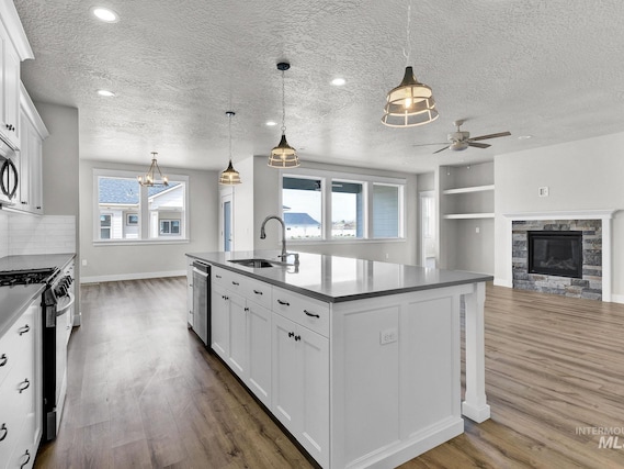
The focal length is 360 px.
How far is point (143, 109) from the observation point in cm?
452

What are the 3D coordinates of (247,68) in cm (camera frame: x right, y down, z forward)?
(-61, -155, 339)

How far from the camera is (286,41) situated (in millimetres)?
2887

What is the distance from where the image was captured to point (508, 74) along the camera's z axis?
11.7 feet

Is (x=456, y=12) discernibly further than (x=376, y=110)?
No

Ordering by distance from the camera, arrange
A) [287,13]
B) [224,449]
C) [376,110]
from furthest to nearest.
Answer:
[376,110] > [287,13] > [224,449]

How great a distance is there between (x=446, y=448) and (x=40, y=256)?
14.2 feet

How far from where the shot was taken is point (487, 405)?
2327 mm

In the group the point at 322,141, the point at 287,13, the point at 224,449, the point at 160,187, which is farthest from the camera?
the point at 160,187

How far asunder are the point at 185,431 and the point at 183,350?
58.6 inches

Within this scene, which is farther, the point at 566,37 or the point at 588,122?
the point at 588,122

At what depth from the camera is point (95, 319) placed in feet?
15.8

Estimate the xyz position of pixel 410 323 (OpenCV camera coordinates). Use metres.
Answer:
(0.53, 0.48, 1.95)

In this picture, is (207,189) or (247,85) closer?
(247,85)

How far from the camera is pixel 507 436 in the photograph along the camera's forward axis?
213 cm

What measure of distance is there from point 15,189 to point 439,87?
12.7 ft

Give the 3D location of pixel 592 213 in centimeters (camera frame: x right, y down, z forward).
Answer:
(450, -33, 586)

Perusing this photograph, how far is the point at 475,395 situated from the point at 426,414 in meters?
0.50

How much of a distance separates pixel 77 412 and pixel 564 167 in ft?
24.6

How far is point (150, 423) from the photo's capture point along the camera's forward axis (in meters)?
2.29

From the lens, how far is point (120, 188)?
8279 millimetres

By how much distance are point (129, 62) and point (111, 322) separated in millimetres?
3185

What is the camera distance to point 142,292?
22.1 ft
